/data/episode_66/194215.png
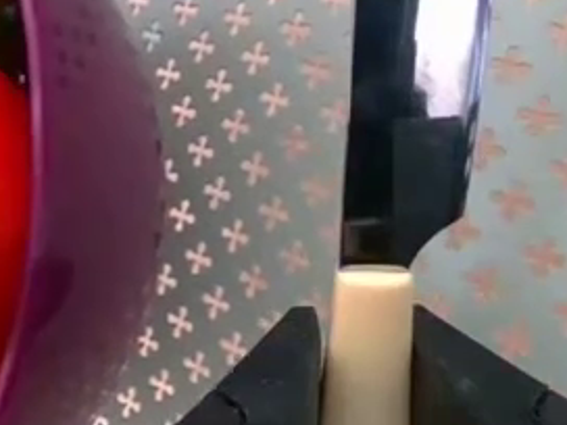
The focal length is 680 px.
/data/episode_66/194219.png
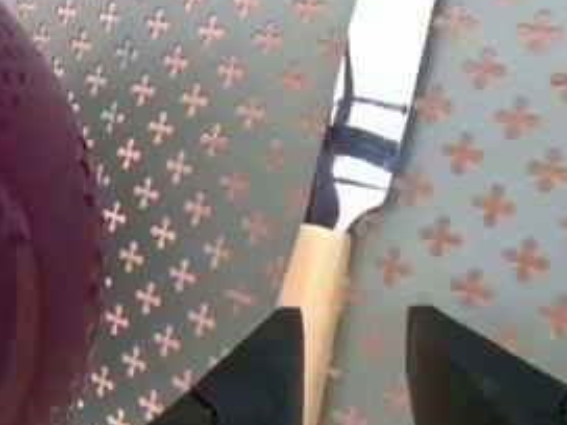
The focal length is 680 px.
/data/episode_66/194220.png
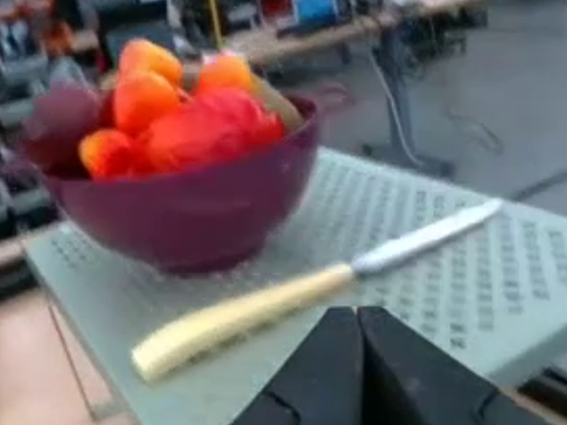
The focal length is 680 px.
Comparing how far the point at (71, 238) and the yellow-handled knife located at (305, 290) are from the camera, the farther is the point at (71, 238).
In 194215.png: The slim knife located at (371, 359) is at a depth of 89 mm.
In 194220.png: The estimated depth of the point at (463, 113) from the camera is 3907 mm.
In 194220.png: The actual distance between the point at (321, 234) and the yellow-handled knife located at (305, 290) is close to 76 mm.
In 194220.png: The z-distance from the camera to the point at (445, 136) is 3619 mm.
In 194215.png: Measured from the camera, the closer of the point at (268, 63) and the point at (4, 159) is the point at (4, 159).
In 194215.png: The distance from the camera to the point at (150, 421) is 161 mm.
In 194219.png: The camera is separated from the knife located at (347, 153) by 133 mm.
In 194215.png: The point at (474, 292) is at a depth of 125 mm.
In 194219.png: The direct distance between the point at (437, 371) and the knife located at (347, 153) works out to 56 mm.
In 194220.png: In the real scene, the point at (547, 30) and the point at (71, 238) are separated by 5589 mm, point to point.
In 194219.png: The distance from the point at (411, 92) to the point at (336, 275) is 38 mm.
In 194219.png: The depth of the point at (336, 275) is 131 mm.
